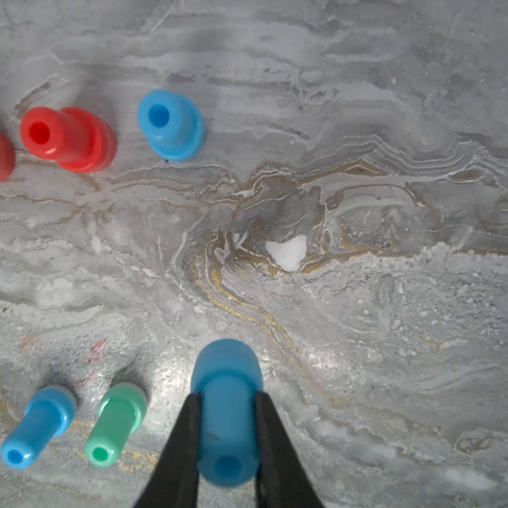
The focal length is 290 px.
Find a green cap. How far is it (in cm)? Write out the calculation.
Pixel: (122, 406)
Edges: (98, 418), (133, 432)
Apparent span = √((133 - 98)² + (432 - 418)²) = 38 px
Real span ≈ 1.9 cm
Distance from the camera = focal length × real span / apparent span = 290 × 1.9 / 38 = 14.5 cm
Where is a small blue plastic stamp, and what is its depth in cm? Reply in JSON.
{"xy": [227, 374], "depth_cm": 9.4}
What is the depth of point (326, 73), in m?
0.132
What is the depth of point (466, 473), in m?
0.177
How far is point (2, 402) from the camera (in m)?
0.174
